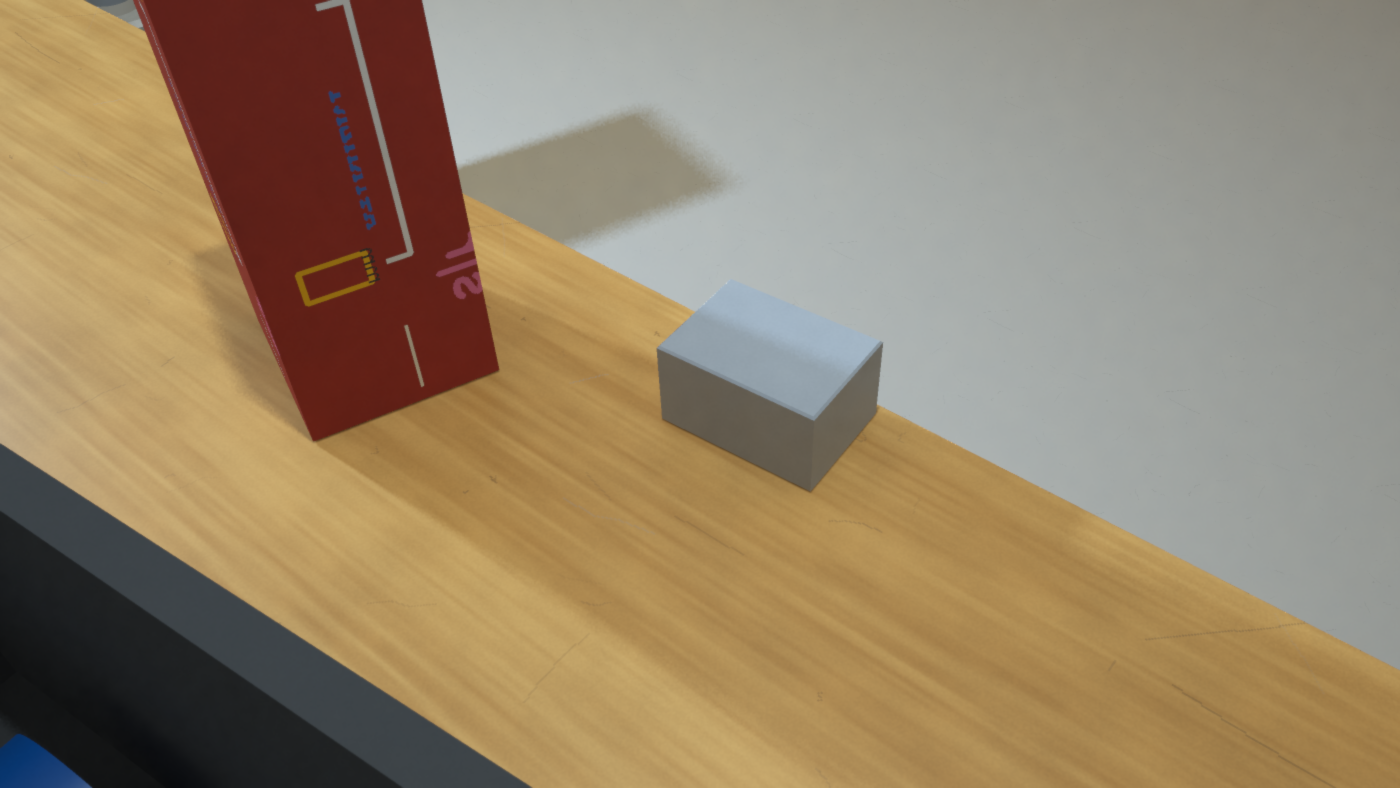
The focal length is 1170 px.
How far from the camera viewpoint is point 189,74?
0.279 meters

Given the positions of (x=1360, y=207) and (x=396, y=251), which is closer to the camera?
(x=396, y=251)

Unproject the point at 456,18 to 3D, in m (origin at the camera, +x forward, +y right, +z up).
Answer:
(2.517, -0.525, 0.810)

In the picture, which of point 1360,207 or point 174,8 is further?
point 1360,207

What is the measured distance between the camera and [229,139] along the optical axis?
0.961ft

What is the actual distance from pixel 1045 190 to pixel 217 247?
1.754 m

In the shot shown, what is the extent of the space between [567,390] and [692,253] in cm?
153.4

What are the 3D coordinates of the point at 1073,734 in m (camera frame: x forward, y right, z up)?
(0.286, 0.091, -0.083)

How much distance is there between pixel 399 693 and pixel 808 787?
4.21 inches

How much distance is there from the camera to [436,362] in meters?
0.370

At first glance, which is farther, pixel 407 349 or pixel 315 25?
pixel 407 349

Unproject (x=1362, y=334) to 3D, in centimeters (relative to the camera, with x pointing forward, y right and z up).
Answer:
(170.4, 96.8, 8.7)

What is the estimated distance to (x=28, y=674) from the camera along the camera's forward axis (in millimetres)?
295

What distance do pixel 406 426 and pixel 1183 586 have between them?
0.234 meters

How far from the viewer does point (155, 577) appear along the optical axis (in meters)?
0.179

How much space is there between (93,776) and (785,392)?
201 millimetres

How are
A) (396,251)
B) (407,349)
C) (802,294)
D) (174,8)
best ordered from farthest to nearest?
(802,294) > (407,349) > (396,251) > (174,8)

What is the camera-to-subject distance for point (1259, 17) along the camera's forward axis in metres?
2.402

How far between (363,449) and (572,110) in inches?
76.84

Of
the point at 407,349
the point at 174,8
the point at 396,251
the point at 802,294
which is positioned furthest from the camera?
the point at 802,294

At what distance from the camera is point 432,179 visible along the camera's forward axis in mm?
329

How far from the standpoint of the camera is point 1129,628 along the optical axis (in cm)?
30.7

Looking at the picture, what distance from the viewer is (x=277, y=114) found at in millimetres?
295
